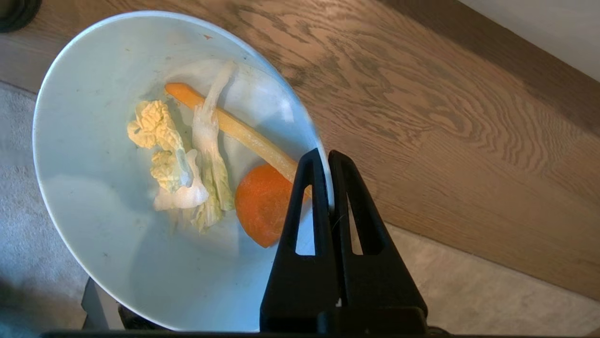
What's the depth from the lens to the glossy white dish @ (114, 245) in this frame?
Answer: About 15 cm.
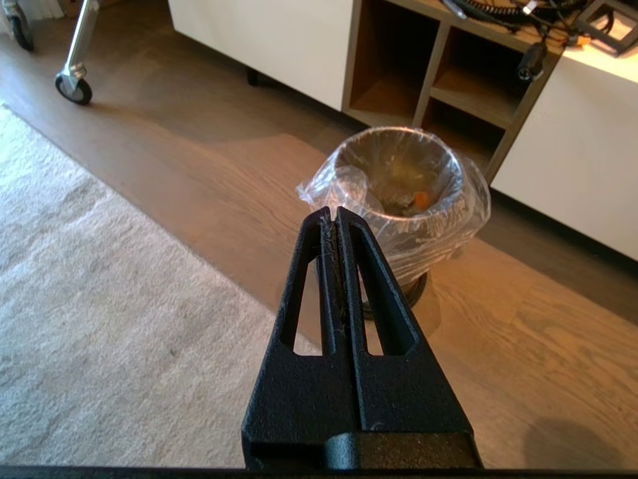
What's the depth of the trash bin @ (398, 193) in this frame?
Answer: About 83 cm.
